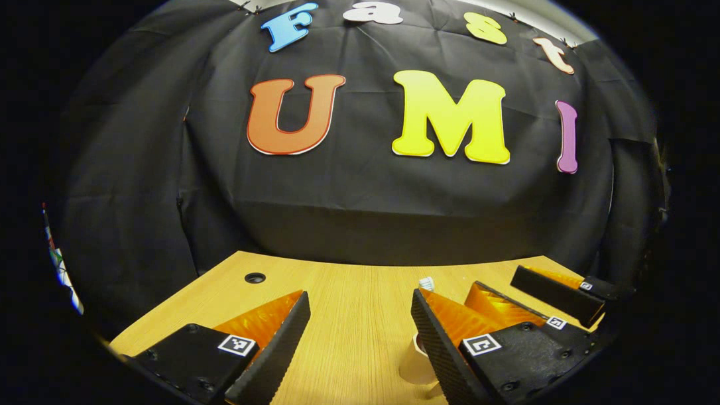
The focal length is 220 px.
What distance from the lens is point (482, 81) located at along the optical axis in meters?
0.461

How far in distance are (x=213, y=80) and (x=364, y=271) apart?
0.789 metres

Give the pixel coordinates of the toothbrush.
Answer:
[425,284]

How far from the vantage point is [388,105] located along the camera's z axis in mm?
492

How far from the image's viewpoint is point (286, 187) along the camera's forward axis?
502 millimetres

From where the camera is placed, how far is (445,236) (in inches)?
19.79

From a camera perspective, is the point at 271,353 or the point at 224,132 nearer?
the point at 271,353

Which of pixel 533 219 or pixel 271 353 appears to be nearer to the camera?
pixel 271 353

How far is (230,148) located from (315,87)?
0.982ft

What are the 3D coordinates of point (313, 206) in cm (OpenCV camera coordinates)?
(-11.1, 1.1, 50.0)

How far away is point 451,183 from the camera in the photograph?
1.607ft

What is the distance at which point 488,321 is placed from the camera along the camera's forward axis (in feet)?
0.262

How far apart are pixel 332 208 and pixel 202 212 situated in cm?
41.5

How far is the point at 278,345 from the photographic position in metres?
0.072

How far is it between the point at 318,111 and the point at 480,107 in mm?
450

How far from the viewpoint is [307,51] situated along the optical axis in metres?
0.484

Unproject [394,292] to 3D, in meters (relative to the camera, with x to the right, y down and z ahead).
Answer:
(0.072, 0.214, 0.403)
